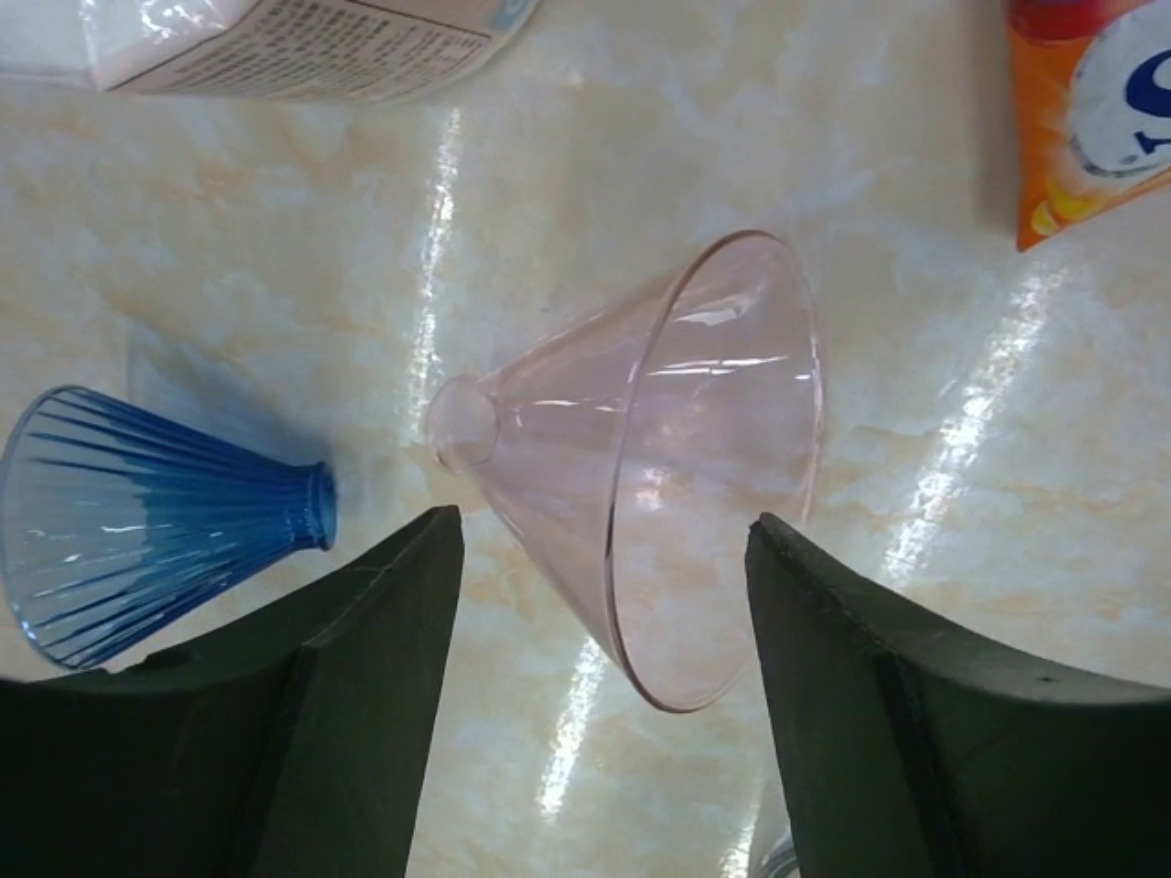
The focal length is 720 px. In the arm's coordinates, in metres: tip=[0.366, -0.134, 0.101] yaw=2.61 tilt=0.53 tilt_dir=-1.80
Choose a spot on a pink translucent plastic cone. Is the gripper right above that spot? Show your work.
Pink translucent plastic cone: pixel (632, 447)
Where the gripper would land: (648, 404)
Gap right in the picture ≈ -0.005 m
Gap up in the picture ≈ -0.016 m
Picture right, in the arm's axes = (cos(yaw), sin(yaw)) = (cos(2.61), sin(2.61)) = (-0.862, 0.507)
Picture up, in the arm's axes = (-sin(yaw), cos(yaw)) = (-0.507, -0.862)
Move = gap right * picture right + gap up * picture up = -0.005 * (-0.862, 0.507) + (-0.016) * (-0.507, -0.862) = (0.012, 0.011) m
Target = tip + move = (0.366, -0.134) + (0.012, 0.011) = (0.378, -0.123) m
Distance to move = sqrt(0.012^2 + 0.011^2) = 0.016 m
Lined up (within 0.02 m)? 0.016 < 0.02, so yes
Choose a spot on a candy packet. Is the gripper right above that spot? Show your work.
Candy packet: pixel (1091, 59)
Where the gripper would land: (648, 404)
Gap right in the picture ≈ 0.091 m
Gap up in the picture ≈ 0.090 m
Picture right, in the arm's axes = (cos(yaw), sin(yaw)) = (cos(2.61), sin(2.61)) = (-0.862, 0.507)
Picture up, in the arm's axes = (-sin(yaw), cos(yaw)) = (-0.507, -0.862)
Move = gap right * picture right + gap up * picture up = 0.091 * (-0.862, 0.507) + 0.090 * (-0.507, -0.862) = (-0.124, -0.031) m
Target = tip + move = (0.366, -0.134) + (-0.124, -0.031) = (0.242, -0.165) m
Distance to move = sqrt((-0.124)^2 + (-0.031)^2) = 0.128 m
Lined up (within 0.02 m)? 0.128 >= 0.02, so no
